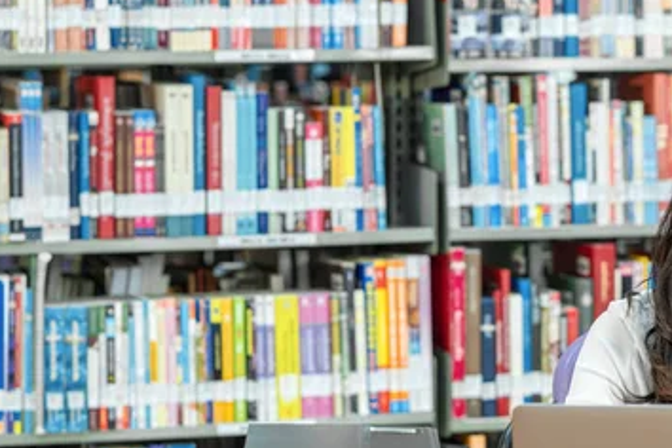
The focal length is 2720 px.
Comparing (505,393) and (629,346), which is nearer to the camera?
(629,346)

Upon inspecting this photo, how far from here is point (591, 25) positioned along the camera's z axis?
18.4 feet

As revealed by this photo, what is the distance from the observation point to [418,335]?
5566 millimetres

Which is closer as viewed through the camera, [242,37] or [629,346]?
[629,346]

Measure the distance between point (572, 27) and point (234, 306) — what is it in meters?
0.91

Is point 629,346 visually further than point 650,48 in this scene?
No

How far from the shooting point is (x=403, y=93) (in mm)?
5827

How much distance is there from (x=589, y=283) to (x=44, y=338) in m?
1.16

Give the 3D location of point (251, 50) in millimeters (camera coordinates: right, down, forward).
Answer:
(-167, -343, 5375)

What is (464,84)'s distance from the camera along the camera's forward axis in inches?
222

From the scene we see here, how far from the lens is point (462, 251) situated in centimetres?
553

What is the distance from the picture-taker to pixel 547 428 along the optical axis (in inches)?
113

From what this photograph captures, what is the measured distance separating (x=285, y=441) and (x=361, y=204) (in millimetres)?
2427

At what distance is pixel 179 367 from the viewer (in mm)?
5448

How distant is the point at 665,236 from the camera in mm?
3620

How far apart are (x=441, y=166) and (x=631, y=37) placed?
487 millimetres

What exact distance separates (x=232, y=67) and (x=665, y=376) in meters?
2.34

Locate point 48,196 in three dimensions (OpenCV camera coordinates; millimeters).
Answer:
(-563, -54, 5328)

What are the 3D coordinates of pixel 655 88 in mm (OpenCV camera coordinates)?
(668, -283, 5662)

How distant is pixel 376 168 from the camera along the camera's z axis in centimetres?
552

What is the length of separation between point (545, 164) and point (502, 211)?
0.45 feet
